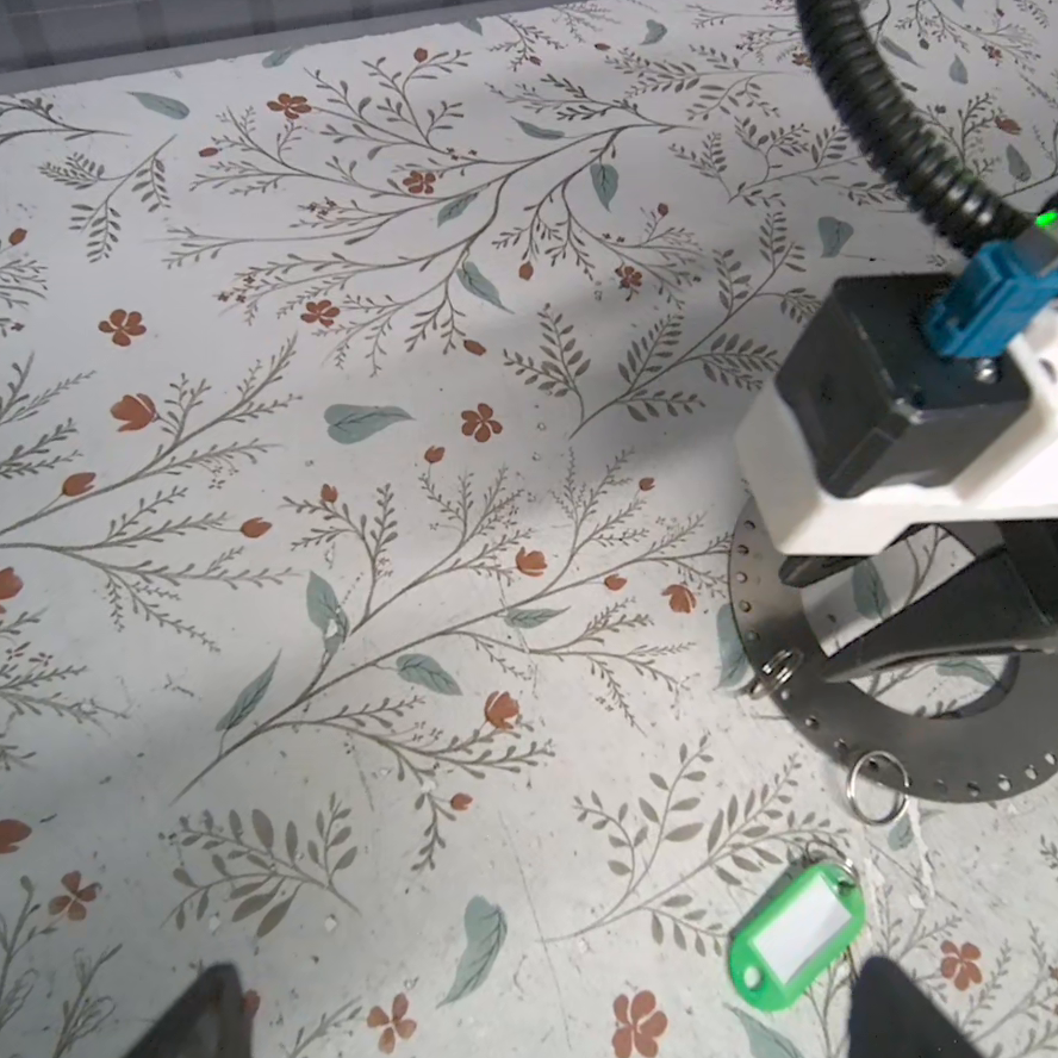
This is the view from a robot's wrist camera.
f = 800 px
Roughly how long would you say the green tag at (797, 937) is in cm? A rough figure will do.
~5 centimeters.
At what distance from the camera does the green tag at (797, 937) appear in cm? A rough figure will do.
~24 centimeters.
